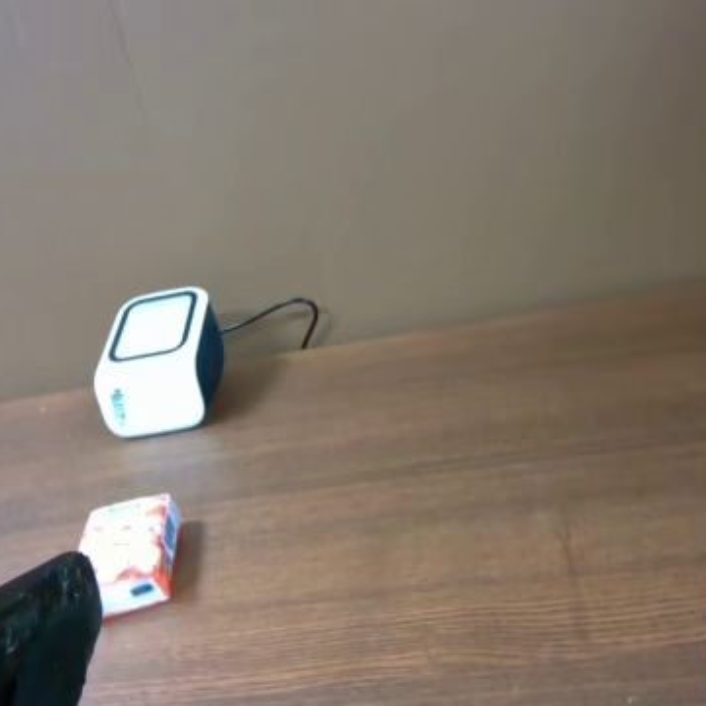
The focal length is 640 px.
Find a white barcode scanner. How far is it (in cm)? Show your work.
Location: (157, 375)
Edge pixels: (94, 373), (221, 352)
Apparent size = √((221 - 94)² + (373 - 352)²) = 129 px
Physical size ≈ 10.7 cm
Distance = focal length × physical size / apparent size = 640 × 10.7 / 129 = 53.1 cm
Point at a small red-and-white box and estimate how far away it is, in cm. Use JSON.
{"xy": [130, 528], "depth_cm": 38.0}
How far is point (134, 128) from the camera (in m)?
0.568
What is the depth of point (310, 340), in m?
0.660
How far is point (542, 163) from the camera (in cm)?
57.7
